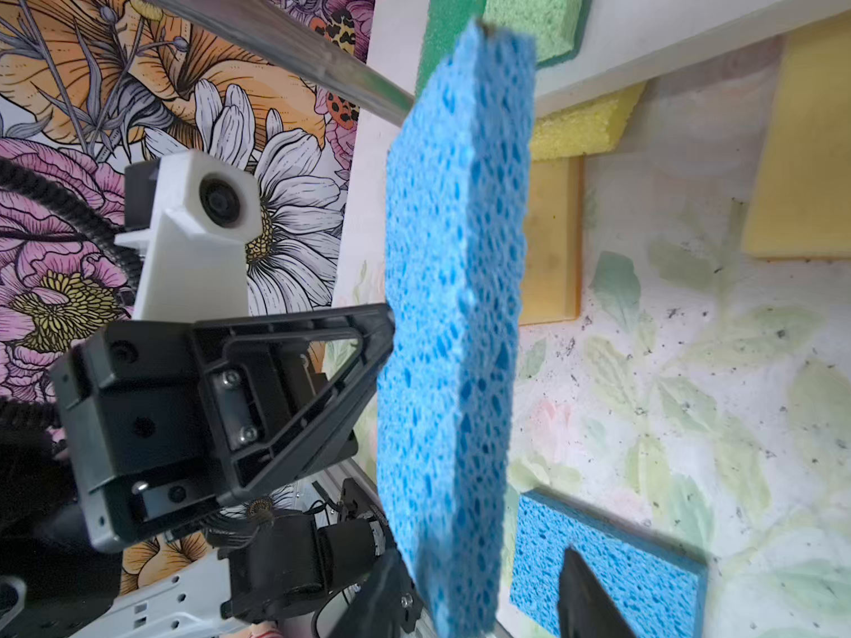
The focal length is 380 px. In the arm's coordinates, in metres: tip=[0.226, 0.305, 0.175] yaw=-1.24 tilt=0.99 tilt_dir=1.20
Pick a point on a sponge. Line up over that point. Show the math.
Sponge: at (457, 325)
Going straight down, the gripper lands at: (705, 477)
Error right in the image ≈ 0.013 m (measured in the arm's xy plane; from this camera angle, the point appears left of the landing spot)
Error up in the image ≈ 0.054 m
Image right, in the arm's axes = (cos(yaw), sin(yaw)) = (cos(-1.24), sin(-1.24)) = (0.325, -0.946)
Image up, in the arm's axes = (-sin(yaw), cos(yaw)) = (0.946, 0.325)
Move = error right × image right + error up × image up = 0.013 × (0.325, -0.946) + 0.054 × (0.946, 0.325) = (0.055, 0.005) m
Goal = tip + move = (0.226, 0.305) + (0.055, 0.005) = (0.281, 0.310) m
Distance to move = √(0.055² + 0.005²) = 0.055 m
Lined up before the move (within 0.02 m)? 0.055 ≥ 0.02, so no
